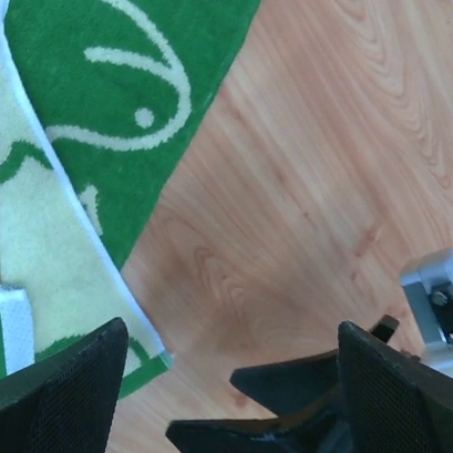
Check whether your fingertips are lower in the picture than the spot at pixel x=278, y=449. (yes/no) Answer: No.
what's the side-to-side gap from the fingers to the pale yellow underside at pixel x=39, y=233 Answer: Something like 114 millimeters to the left.
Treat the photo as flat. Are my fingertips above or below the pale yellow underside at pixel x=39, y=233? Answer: In the photo, the fingertips are below the pale yellow underside at pixel x=39, y=233.
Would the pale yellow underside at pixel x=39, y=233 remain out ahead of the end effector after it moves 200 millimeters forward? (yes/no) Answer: No
